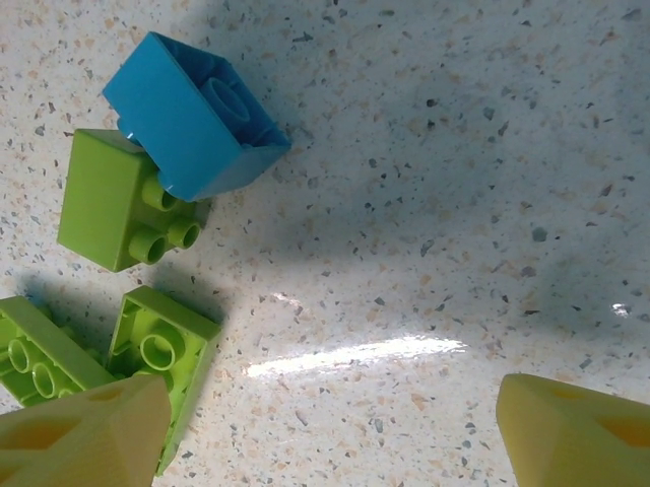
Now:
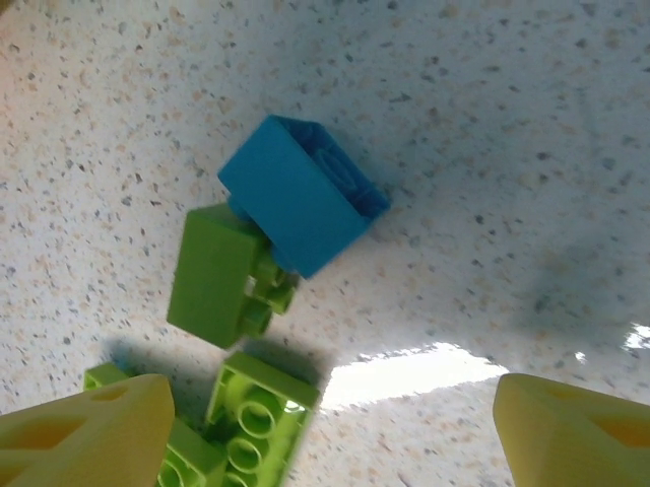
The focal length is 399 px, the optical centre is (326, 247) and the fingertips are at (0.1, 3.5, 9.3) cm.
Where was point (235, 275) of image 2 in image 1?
[120, 196]
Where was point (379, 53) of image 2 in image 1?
out of view
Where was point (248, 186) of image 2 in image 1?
[132, 106]
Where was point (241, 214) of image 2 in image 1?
[130, 137]
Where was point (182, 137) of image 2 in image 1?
[94, 66]
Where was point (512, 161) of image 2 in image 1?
[403, 107]
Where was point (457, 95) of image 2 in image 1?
[354, 38]
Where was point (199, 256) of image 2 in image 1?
[86, 175]
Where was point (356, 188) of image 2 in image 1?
[250, 121]
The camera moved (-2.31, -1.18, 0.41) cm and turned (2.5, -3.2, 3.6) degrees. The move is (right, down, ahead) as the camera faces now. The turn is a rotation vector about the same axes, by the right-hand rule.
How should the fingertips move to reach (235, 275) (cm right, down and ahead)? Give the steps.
In image 1: (120, 196)
Lens distortion: small
Corrected for the turn = (120, 196) rotated by (-2.5, 3.2, -3.6) degrees = (146, 227)
Shift in x = 146 - 235 = -89 px
Pixels from centre = 146 - 326 = -180 px
Depth = (focal length · move right - pixels from centre · move ahead) / shift = (399 · (-2.31) - (-180) · 0.41) / (-89) = (-921.69 - (-73.8)) / (-89) = -847.89 / (-89) = 9.5 cm
Right of the camera = (x - centre x) · depth / focal length = (235 - 326) · 9.5 / 399 = -2.2 cm
Down from the camera = (y - centre y) · depth / focal length = (275 - 247) · 9.5 / 399 = 0.7 cm
From the fingertips = (right, down, depth) - fingertips = (-2.2, 0.7, 9.5) - (0.1, 3.5, 9.3) = (-2.3, -2.8, 0.2) cm
If I closed now, would that point be between the fingertips? no
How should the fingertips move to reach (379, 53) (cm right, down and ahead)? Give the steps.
In image 1: out of view, so can't triangulate
Estimated depth ≈ 10.2 cm
Right of the camera = (x - centre x) · depth / focal length = (379 - 326) · 10.2 / 399 = 1.4 cm
Down from the camera = (y - centre y) · depth / focal length = (53 - 247) · 10.2 / 399 = -5.0 cm
From the fingertips = (right, down, depth) - fingertips = (1.4, -5.0, 10.2) - (0.1, 3.5, 9.3) = (1.3, -8.5, 0.9) cm
If I closed now, would that point be between the fingertips? no
